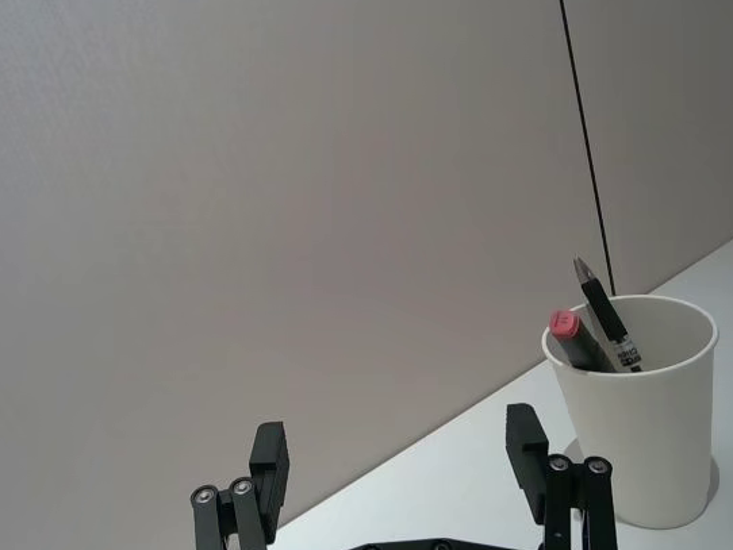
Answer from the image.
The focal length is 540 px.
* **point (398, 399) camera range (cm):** 43.5
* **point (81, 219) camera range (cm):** 31.0
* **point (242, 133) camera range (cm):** 34.5
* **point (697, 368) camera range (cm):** 26.2
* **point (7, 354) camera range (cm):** 30.4
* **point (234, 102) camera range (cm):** 33.9
